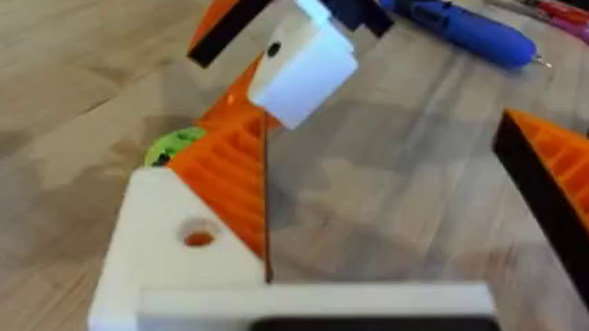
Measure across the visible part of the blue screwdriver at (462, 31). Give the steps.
Actual size: about 4.2 cm
Endpoints: (457, 44), (472, 13)
Size in pixels = sqrt((472 - 457)^2 + (44 - 13)^2) = 34 px
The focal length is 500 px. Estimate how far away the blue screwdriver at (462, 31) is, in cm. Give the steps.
Depth = focal length * actual size / size in pixels = 500 * 4.2 / 34 = 61.8 cm
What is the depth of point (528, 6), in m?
0.80
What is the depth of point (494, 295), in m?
0.35
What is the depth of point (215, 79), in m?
0.49
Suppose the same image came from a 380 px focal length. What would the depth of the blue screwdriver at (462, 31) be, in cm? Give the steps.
Depth = focal length * actual size / size in pixels = 380 * 4.2 / 34 = 46.9 cm
